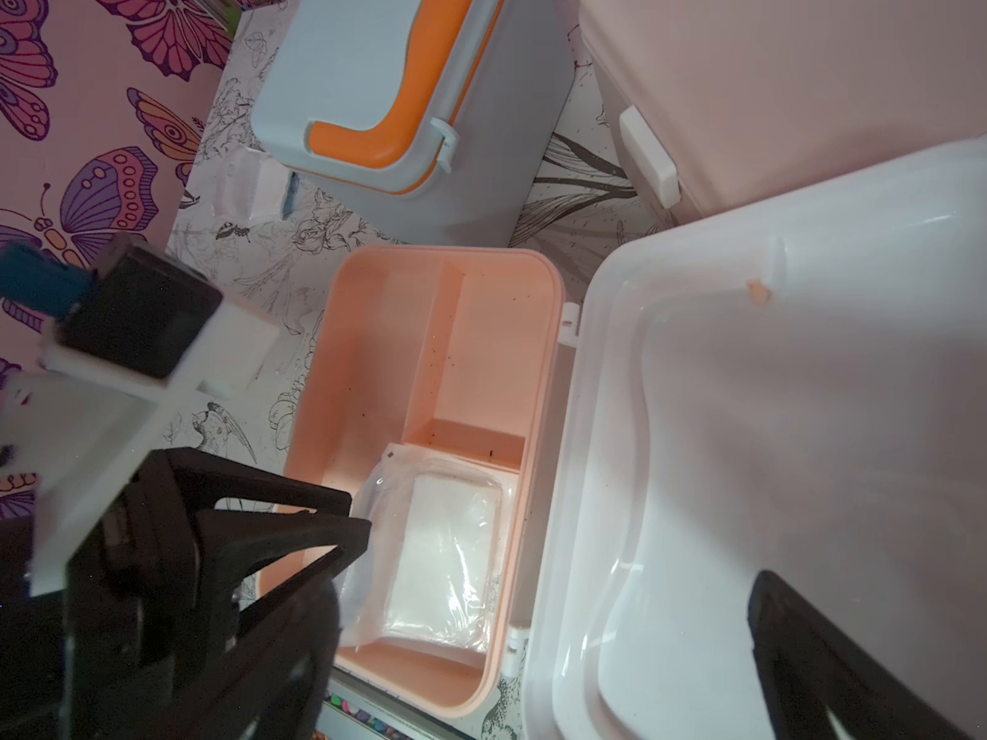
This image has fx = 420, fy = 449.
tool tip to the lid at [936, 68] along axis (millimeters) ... 125
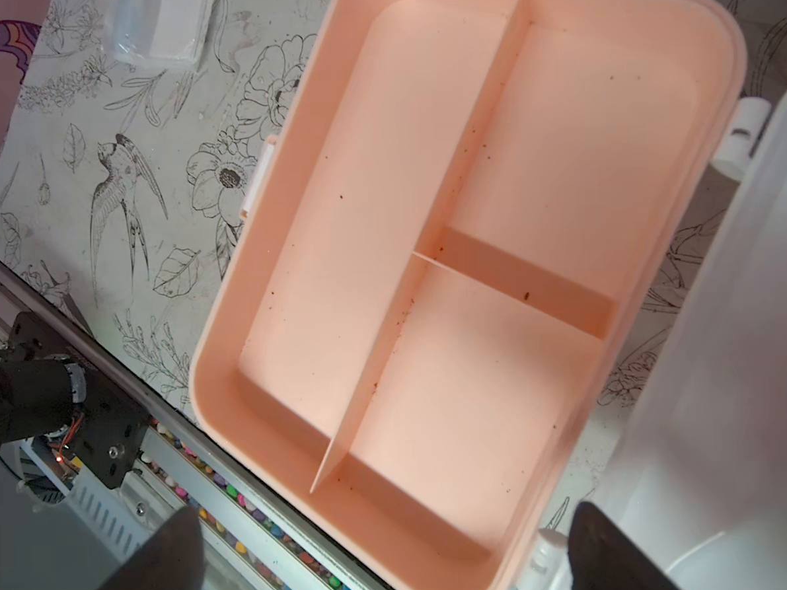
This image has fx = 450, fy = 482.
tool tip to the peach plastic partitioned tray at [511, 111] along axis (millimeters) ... 134
